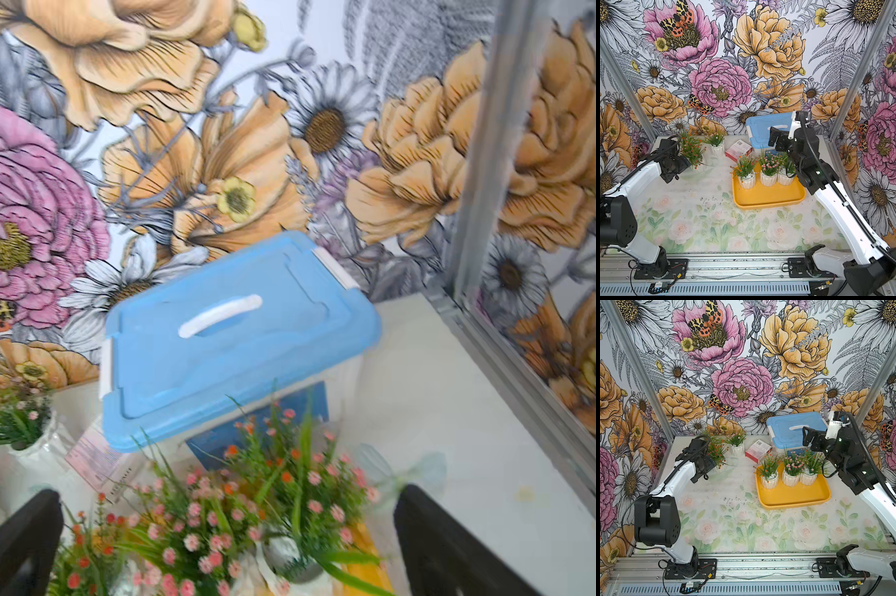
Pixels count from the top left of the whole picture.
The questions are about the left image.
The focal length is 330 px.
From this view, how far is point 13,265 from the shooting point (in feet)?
1.526

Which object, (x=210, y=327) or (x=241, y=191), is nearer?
(x=210, y=327)

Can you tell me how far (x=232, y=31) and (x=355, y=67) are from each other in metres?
0.158

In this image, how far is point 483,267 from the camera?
61.9cm

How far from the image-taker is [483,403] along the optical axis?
50.3cm

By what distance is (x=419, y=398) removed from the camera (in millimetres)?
513

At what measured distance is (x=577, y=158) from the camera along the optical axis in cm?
43.1

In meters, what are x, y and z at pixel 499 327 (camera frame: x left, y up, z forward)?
(-0.307, -0.045, 0.615)

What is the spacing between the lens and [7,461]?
0.483 m

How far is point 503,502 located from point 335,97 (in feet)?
1.610

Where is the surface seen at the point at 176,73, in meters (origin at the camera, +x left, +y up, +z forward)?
(0.151, 0.257, 0.395)

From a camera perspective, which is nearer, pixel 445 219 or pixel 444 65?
pixel 444 65

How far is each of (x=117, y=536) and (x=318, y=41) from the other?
0.559 metres

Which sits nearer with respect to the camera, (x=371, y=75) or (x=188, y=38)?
(x=188, y=38)

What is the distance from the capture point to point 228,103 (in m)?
0.432

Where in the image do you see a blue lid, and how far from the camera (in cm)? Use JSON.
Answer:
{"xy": [236, 336], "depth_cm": 38.2}

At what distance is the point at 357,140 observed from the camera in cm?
50.7

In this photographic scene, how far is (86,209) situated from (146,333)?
21.4 cm
